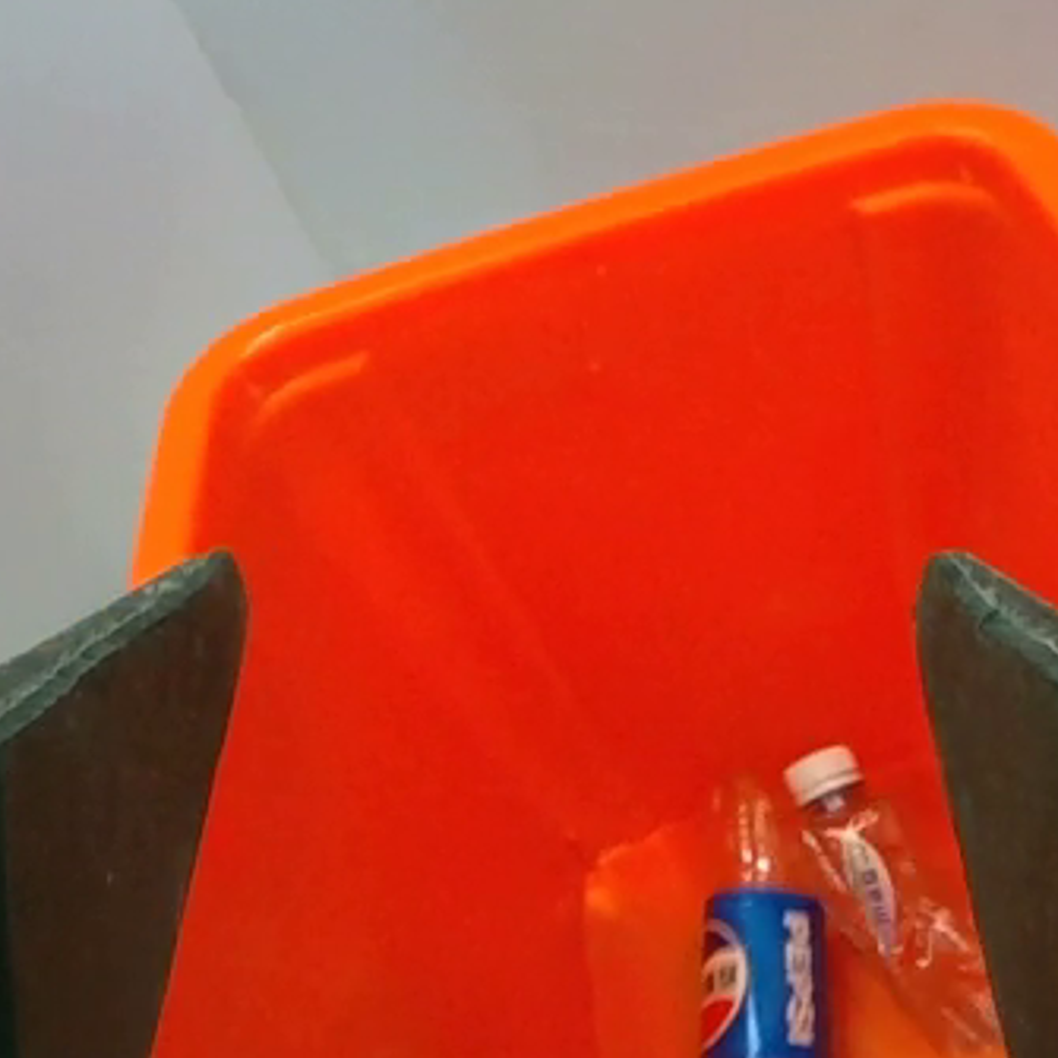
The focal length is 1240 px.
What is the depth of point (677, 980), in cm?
56.2
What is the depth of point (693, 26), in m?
0.628
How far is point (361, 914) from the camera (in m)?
0.389
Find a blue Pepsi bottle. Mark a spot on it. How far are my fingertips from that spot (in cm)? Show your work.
Where the fingertips would meet: at (574, 585), depth ≈ 14.9 cm
Blue Pepsi bottle: at (762, 999), depth ≈ 51.2 cm
Ahead = object depth - fingertip depth = 51.2 - 14.9 = 36.3 cm
Right of the fingertips ≈ 6.4 cm
Down from the fingertips ≈ 22.0 cm
Distance = sqrt(ahead^2 + right^2 + down^2) = sqrt(36.3^2 + 6.4^2 + 22.0^2) = 42.9 cm
